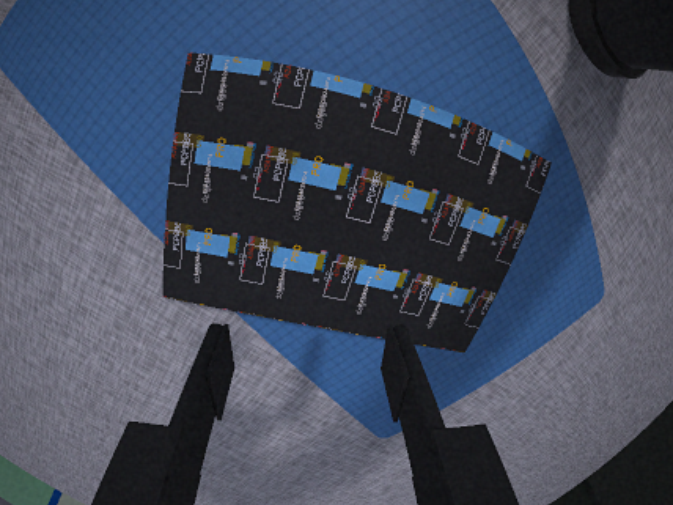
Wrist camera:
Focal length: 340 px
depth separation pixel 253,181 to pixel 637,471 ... 43.5 centimetres
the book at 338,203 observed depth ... 21.1 centimetres
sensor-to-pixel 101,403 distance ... 28.5 centimetres
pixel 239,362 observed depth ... 27.4 centimetres
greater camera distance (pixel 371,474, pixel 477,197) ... pixel 371,474
